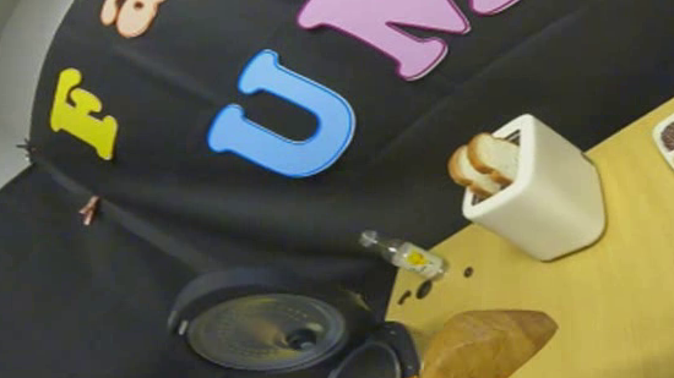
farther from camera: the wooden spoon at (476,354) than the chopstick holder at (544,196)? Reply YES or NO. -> NO
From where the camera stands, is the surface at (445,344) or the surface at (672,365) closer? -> the surface at (445,344)
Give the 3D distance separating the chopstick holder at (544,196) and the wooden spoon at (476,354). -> approximately 35.2 cm
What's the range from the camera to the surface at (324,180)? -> approximately 87.8 cm
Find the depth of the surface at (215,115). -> approximately 82.3 cm
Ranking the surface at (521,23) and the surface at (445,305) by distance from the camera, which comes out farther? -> the surface at (445,305)
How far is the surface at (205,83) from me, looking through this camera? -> approximately 77.1 cm
